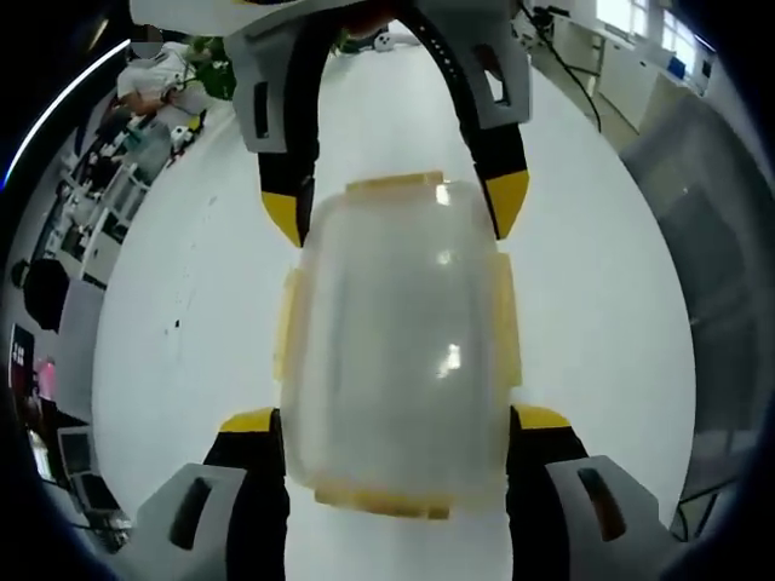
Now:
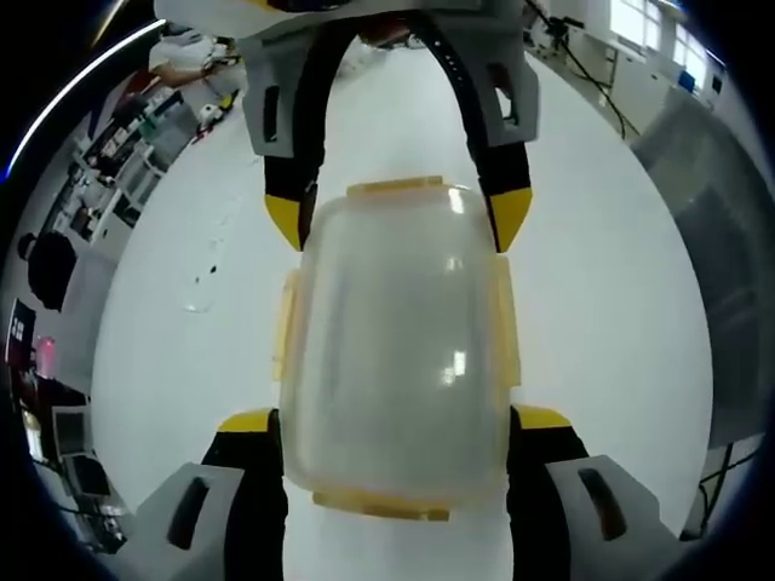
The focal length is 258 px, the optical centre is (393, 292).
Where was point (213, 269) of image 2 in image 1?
[178, 321]
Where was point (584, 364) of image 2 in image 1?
hidden
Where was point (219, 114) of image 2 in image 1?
[189, 136]
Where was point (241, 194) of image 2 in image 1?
[199, 239]
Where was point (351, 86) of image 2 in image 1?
hidden
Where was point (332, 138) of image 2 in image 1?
hidden
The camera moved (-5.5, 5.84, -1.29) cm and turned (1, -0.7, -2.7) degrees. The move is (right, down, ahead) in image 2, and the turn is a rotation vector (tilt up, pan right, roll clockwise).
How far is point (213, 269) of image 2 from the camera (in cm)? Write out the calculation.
Same point in image 1: (178, 321)
Lens distortion: too large to triangulate
Depth ~ 26.4 cm
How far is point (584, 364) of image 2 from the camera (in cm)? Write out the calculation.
Same point in image 1: hidden, so can't triangulate
Depth ~ 14.9 cm
